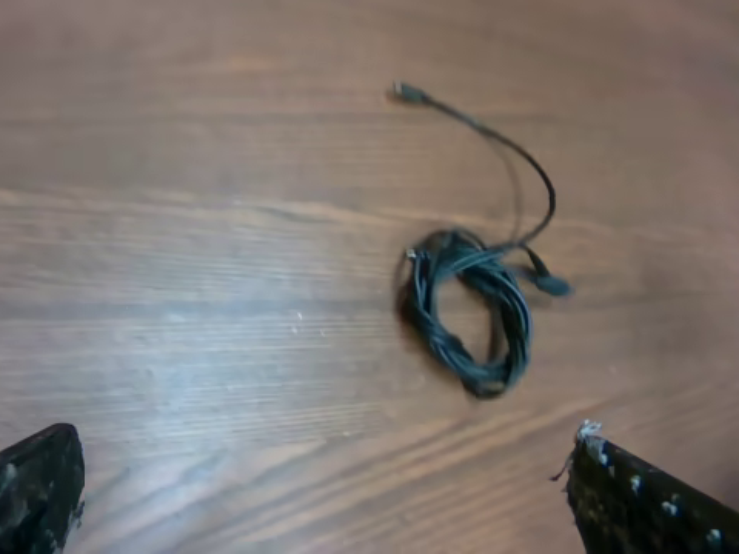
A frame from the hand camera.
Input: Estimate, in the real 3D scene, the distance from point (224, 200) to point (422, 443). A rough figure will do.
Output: roughly 21 centimetres
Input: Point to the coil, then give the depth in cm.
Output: (470, 308), 40 centimetres
